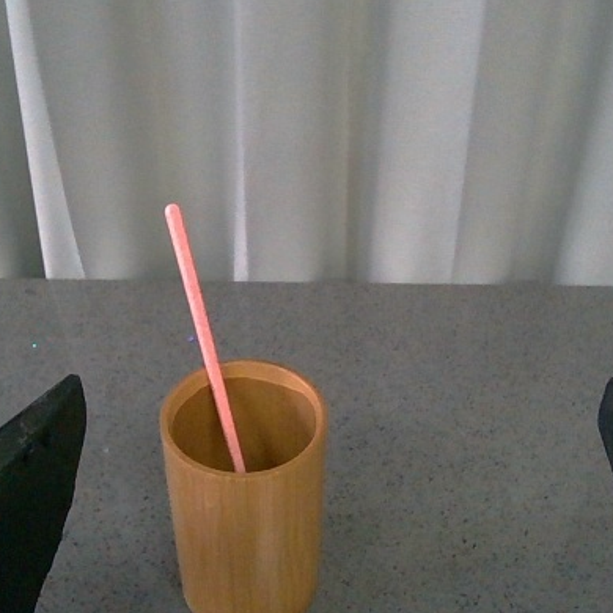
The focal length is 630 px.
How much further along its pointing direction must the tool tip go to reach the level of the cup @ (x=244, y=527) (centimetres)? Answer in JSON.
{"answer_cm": 11.2}
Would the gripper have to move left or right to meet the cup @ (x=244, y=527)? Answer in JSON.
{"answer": "left"}
